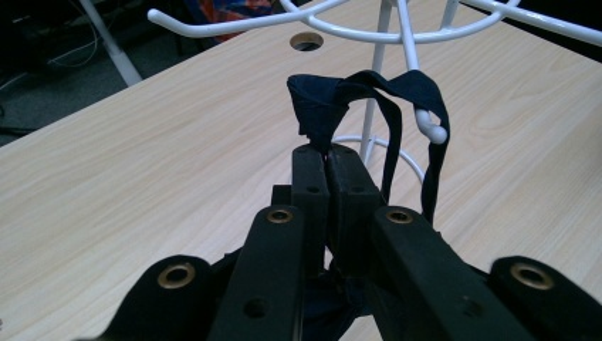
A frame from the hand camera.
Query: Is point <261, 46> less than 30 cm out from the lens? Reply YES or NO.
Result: NO
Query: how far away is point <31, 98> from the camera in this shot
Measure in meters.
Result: 1.352 m
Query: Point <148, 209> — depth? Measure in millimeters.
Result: 305 mm
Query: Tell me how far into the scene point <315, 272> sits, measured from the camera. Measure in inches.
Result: 3.4 in
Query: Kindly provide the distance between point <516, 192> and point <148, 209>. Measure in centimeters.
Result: 36.2 cm
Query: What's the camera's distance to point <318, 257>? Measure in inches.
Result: 3.4 in
